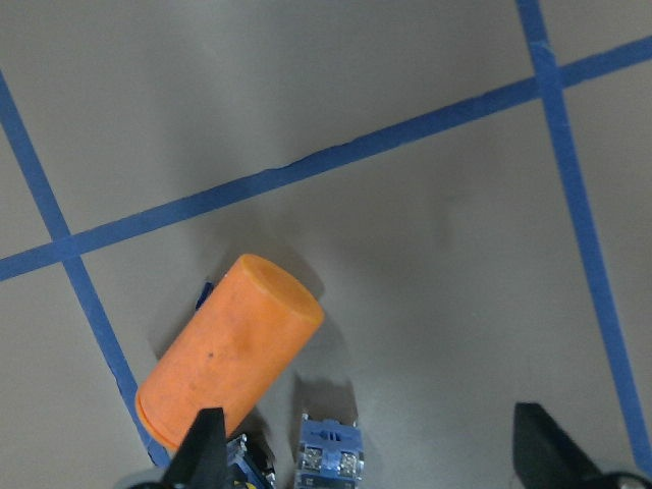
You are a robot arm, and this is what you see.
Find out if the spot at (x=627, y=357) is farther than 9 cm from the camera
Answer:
yes
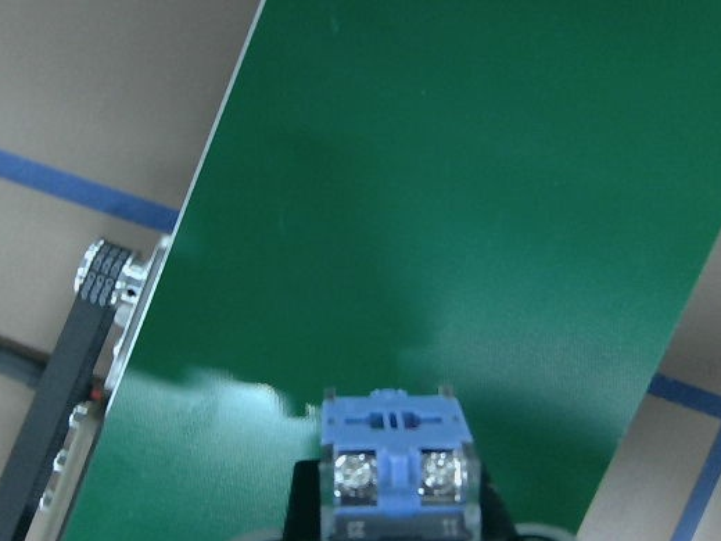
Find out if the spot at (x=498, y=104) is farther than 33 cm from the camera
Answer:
no
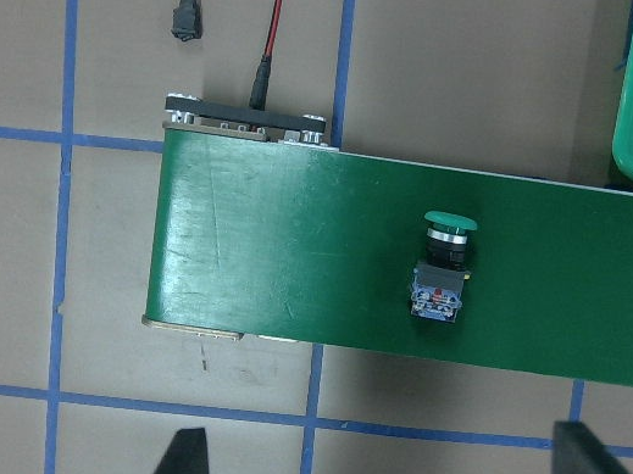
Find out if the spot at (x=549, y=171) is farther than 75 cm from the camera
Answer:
no
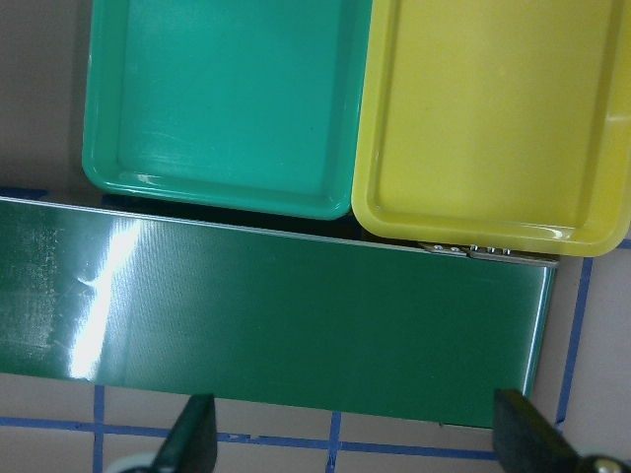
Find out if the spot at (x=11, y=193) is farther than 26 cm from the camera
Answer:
yes
